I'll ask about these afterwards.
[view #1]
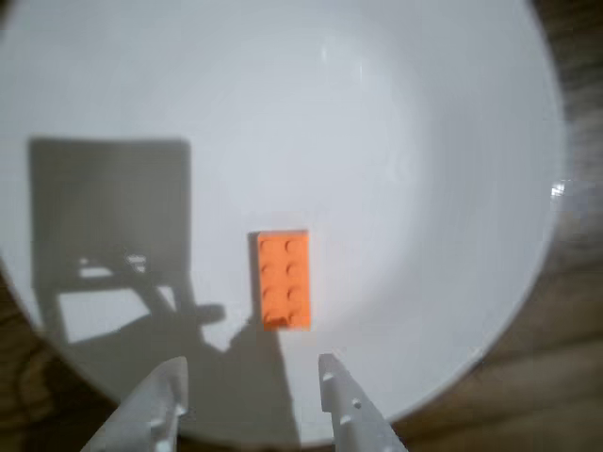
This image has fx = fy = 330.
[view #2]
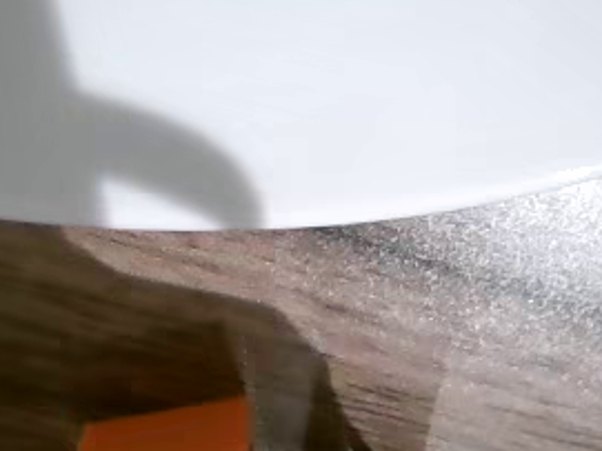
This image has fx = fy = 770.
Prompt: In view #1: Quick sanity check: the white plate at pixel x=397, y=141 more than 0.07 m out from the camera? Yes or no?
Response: Yes.

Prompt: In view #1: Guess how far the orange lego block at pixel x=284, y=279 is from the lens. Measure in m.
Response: 0.117 m.

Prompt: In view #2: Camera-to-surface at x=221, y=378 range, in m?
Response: 0.091 m.

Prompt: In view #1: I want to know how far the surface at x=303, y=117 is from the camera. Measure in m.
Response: 0.124 m.

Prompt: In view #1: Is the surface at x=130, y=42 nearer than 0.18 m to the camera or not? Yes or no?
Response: Yes.

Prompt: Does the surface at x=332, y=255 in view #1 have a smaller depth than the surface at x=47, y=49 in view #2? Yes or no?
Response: No.

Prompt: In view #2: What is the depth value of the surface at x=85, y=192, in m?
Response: 0.066 m.

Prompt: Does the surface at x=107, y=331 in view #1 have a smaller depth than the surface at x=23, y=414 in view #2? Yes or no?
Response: No.

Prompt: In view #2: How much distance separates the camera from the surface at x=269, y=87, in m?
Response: 0.068 m.

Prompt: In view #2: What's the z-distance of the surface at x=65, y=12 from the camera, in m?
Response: 0.067 m.

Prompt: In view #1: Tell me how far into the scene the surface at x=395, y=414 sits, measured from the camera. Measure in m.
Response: 0.113 m.

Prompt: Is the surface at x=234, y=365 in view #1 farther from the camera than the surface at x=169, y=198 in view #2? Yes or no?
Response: Yes.

